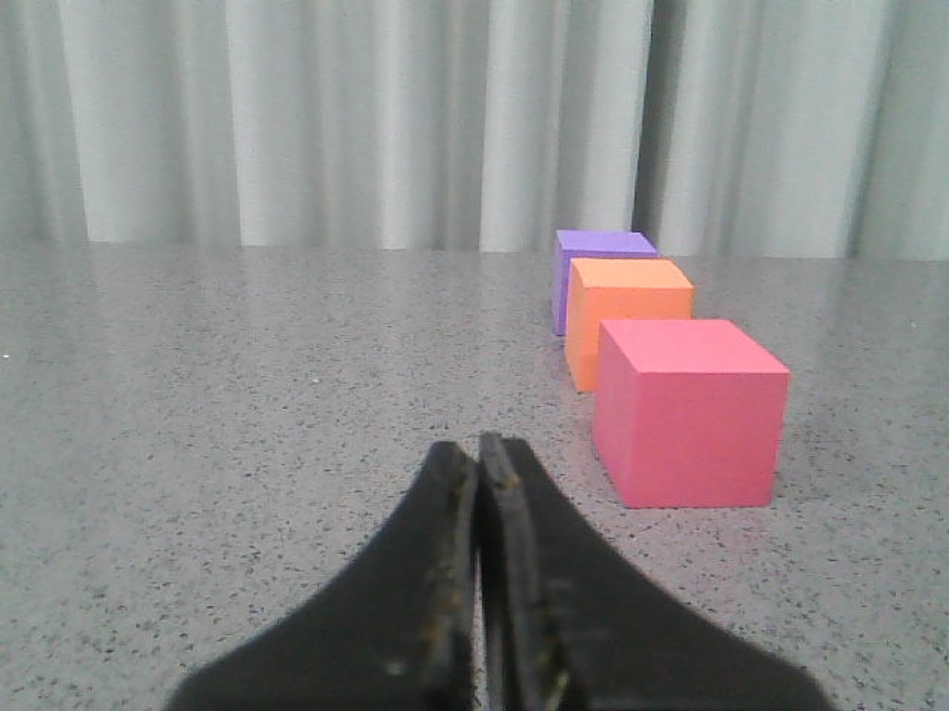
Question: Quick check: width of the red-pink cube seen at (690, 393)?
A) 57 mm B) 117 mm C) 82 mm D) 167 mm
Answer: C) 82 mm

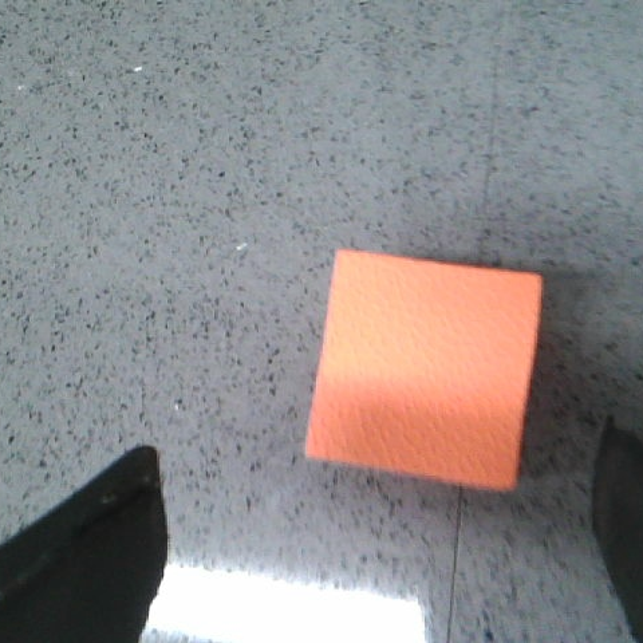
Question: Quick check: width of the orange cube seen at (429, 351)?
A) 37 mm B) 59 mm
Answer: B) 59 mm

